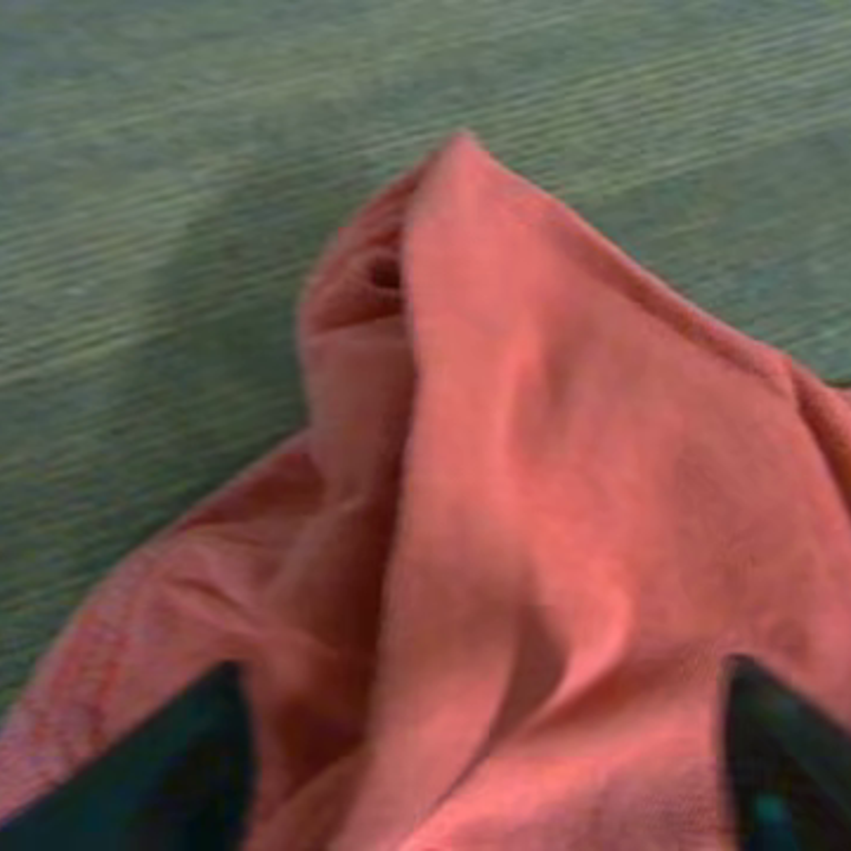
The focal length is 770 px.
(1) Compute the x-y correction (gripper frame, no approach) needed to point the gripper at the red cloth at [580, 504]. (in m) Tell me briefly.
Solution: Translate 0.015 metres right and 0.006 metres up.
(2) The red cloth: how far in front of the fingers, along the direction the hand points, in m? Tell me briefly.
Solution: Approx. 0.036 metres.
